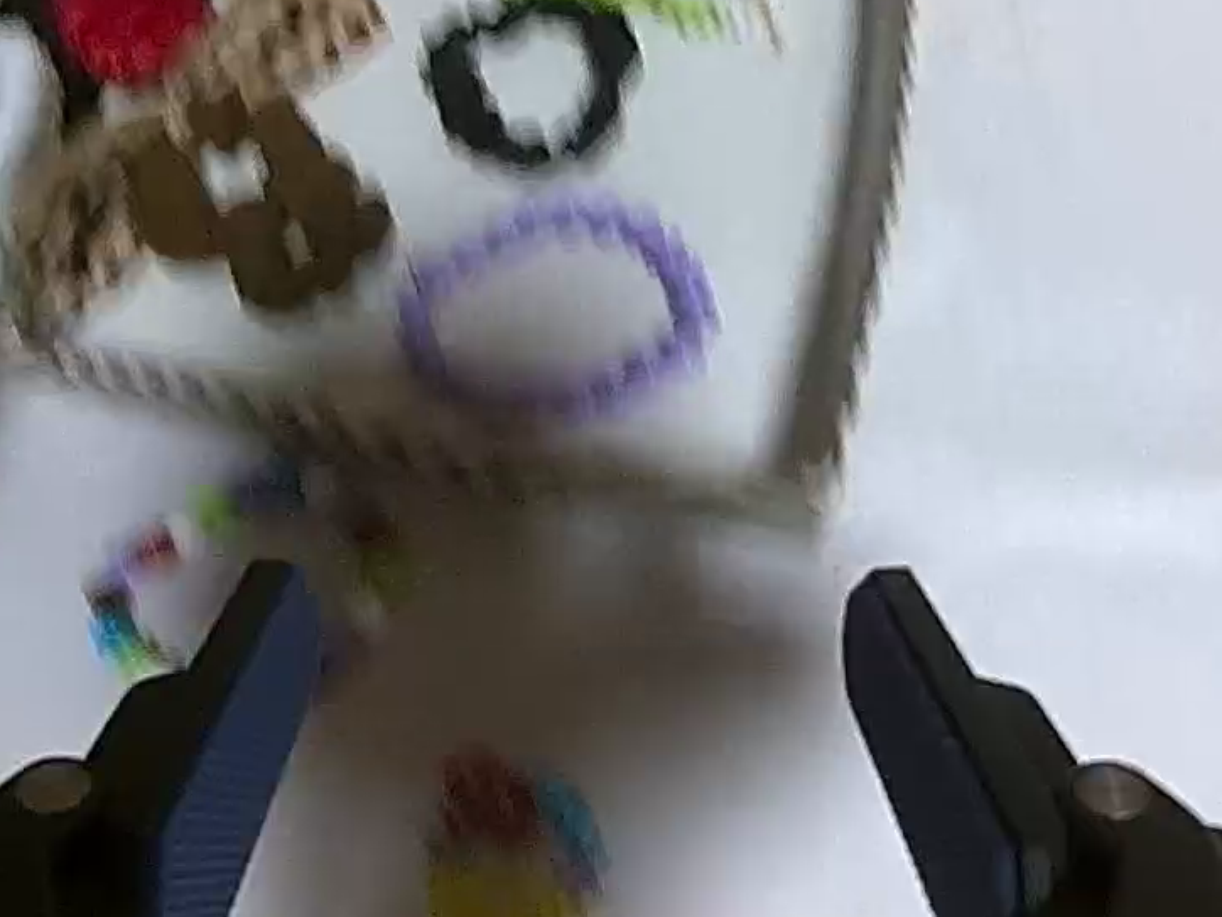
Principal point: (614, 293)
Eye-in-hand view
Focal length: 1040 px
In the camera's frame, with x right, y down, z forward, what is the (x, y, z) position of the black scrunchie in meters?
(0.009, -0.078, 0.279)
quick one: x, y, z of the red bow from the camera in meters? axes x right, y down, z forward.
(-0.140, -0.096, 0.301)
